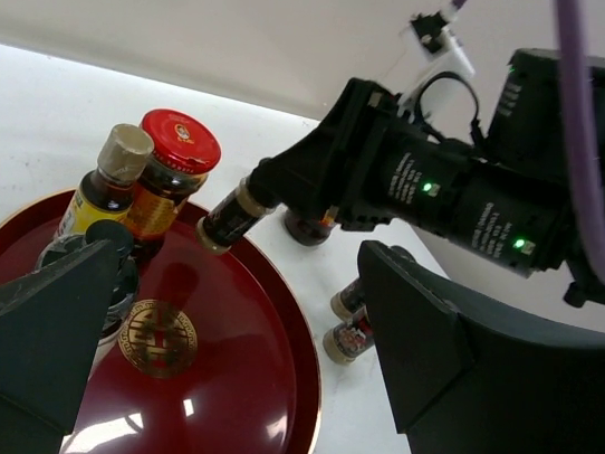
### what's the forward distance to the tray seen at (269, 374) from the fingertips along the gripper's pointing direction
0.05 m

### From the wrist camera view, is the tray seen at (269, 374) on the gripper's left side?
no

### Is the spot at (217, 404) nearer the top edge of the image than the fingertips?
no

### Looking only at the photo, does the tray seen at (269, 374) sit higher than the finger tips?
no

